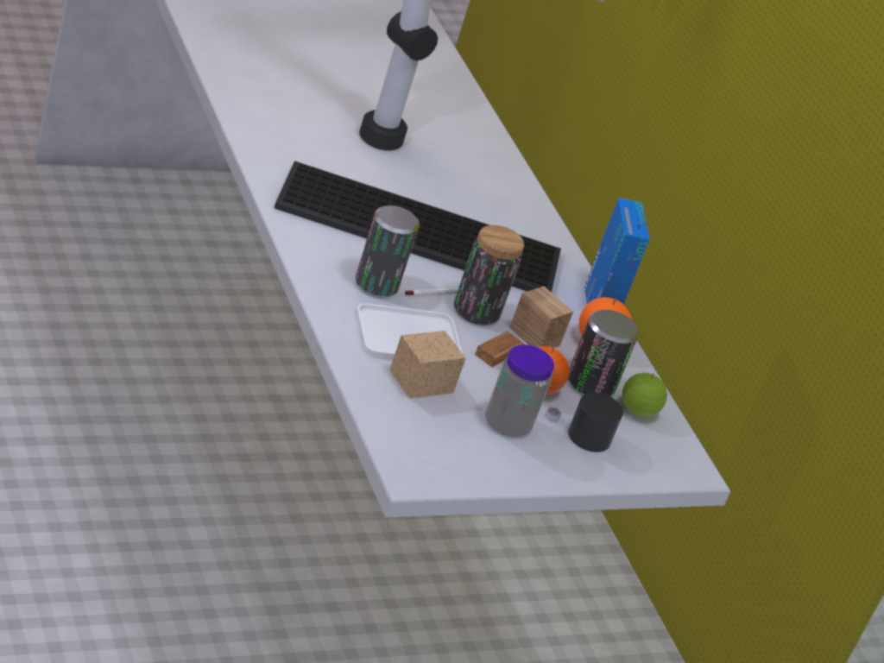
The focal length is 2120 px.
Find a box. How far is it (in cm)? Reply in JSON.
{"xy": [427, 363], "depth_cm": 285.8}
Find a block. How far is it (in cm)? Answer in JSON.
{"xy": [496, 349], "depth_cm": 300.7}
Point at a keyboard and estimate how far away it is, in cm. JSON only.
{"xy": [434, 233], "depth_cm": 320.3}
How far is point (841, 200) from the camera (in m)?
3.256
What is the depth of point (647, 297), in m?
3.783
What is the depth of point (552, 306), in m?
3.046
